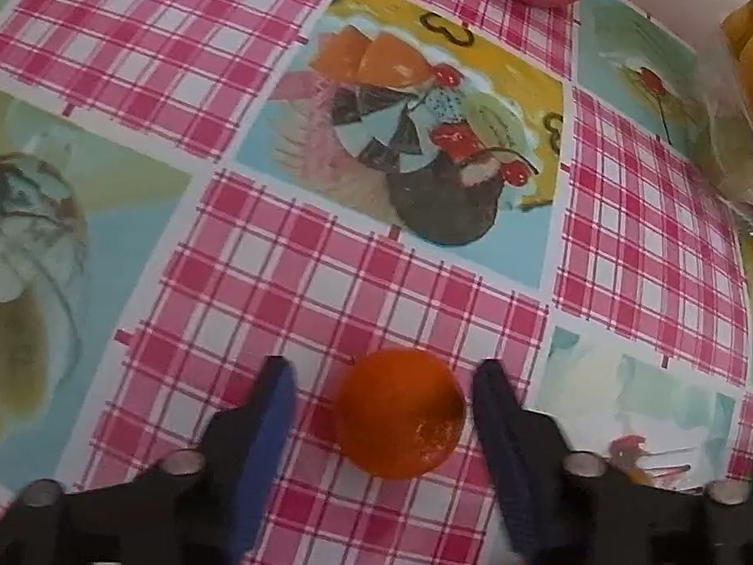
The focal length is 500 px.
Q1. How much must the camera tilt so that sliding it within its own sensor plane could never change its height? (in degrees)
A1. 22°

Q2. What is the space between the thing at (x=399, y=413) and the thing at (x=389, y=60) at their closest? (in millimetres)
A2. 103 mm

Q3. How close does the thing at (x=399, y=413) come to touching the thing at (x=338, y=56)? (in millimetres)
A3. 102 mm

